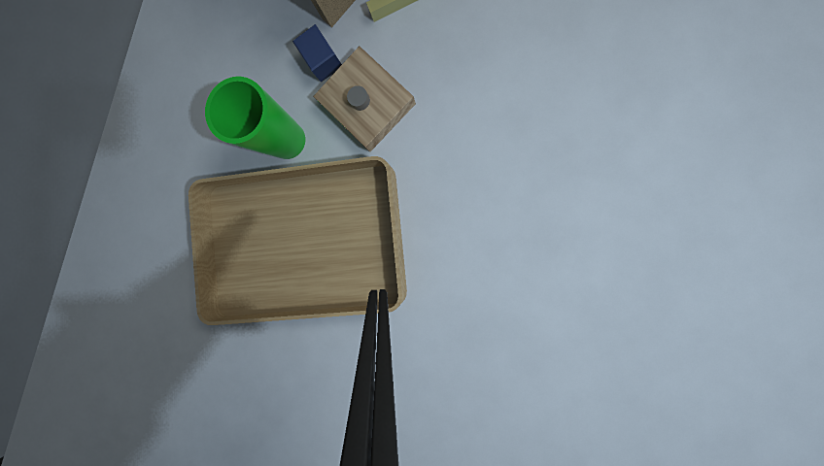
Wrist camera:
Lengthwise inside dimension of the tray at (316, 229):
189 mm
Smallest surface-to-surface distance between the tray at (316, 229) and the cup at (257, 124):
13 mm
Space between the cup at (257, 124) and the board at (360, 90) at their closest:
28 mm
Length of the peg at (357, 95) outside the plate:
10 mm
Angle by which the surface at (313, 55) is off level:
0°
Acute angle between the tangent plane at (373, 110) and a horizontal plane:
1°
